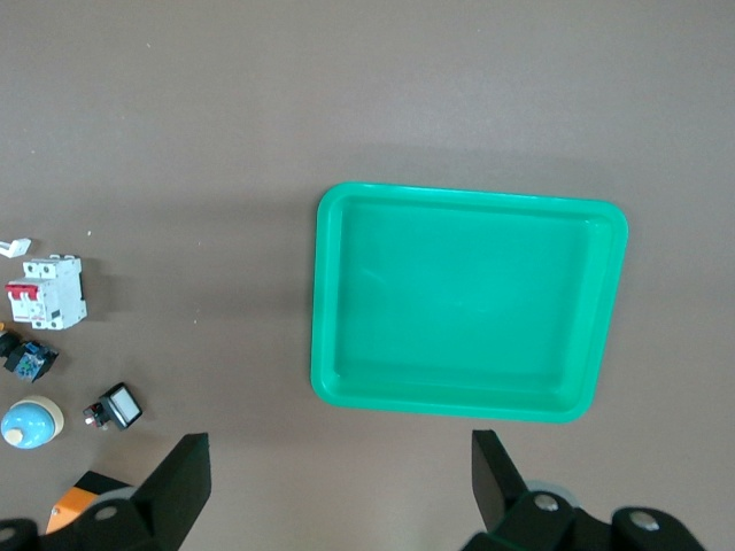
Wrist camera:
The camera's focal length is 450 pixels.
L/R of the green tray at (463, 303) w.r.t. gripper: right
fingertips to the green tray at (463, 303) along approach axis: 0.359 m
